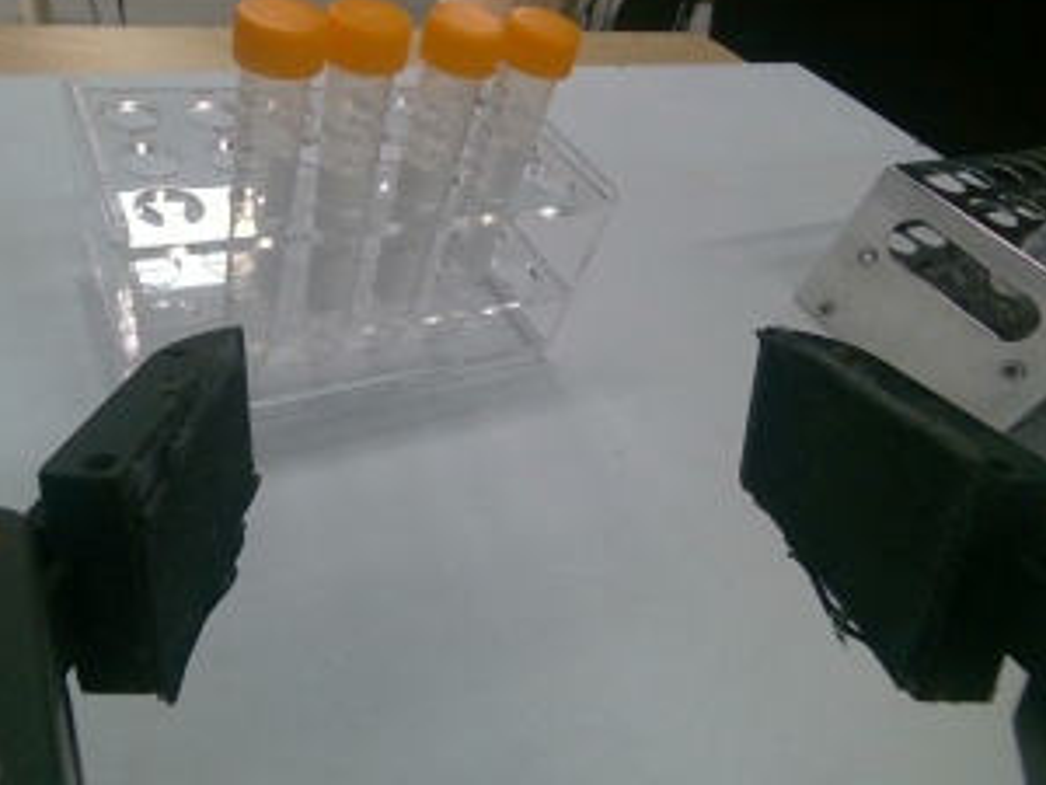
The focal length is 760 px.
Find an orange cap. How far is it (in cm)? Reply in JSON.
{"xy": [280, 22], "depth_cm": 16.3}
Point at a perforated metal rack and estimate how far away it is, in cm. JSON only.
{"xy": [1016, 336], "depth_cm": 28.5}
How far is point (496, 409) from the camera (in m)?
0.266
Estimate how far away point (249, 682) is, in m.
0.182
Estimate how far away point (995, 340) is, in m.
0.289
